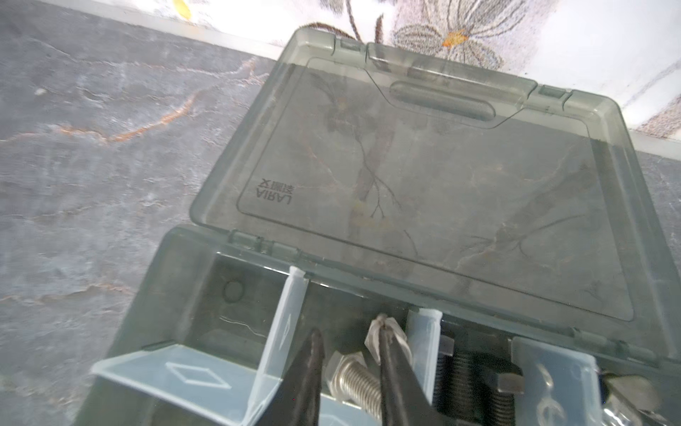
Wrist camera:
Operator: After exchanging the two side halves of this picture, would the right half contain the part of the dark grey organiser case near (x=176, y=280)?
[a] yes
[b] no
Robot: a
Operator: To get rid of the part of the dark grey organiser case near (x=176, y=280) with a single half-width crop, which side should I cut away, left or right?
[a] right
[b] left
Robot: b
